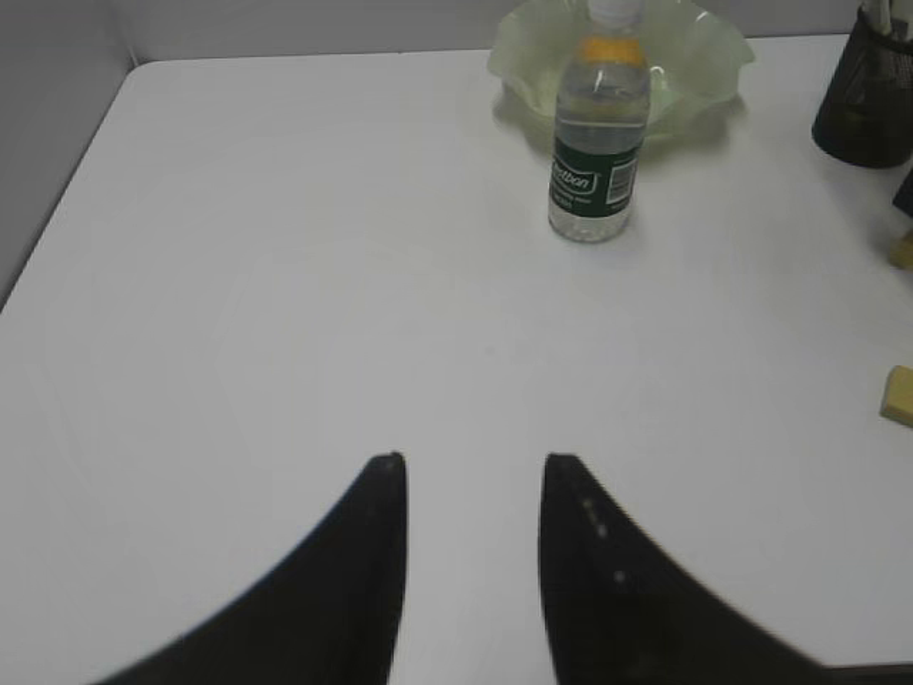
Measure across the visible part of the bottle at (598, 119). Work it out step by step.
Real span ≈ 5.5 cm
Opposite edges: (557, 116), (645, 124)
Span in pixels = √((645 − 557)² + (124 − 116)²) = 88 px
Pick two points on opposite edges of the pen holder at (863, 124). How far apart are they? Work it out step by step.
Real span ≈ 9.3 cm
Opposite edges: (853, 163), (902, 43)
Span in pixels = √((902 − 853)² + (163 − 43)²) = 130 px
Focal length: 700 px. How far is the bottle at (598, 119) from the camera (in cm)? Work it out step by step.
Distance from the camera = focal length × real span / span in pixels = 700 × 5.5 / 88 = 43.8 cm
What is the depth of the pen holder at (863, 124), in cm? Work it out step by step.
Distance from the camera = focal length × real span / span in pixels = 700 × 9.3 / 130 = 50.1 cm
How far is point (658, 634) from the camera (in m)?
0.069
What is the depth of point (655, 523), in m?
0.360
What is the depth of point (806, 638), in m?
0.322
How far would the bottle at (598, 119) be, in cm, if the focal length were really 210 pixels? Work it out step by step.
Distance from the camera = focal length × real span / span in pixels = 210 × 5.5 / 88 = 13.1 cm
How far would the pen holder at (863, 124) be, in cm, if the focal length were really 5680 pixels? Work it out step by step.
Distance from the camera = focal length × real span / span in pixels = 5680 × 9.3 / 130 = 406.3 cm
